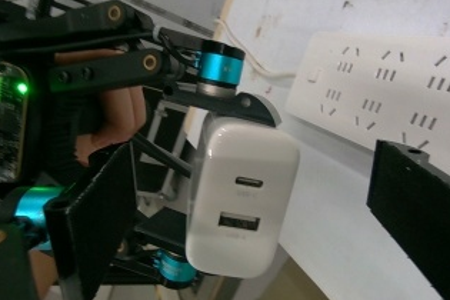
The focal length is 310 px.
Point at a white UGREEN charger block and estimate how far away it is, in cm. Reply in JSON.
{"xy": [247, 153], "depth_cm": 7.2}
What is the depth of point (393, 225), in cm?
10.5
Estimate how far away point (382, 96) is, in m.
0.230
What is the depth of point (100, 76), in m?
0.098
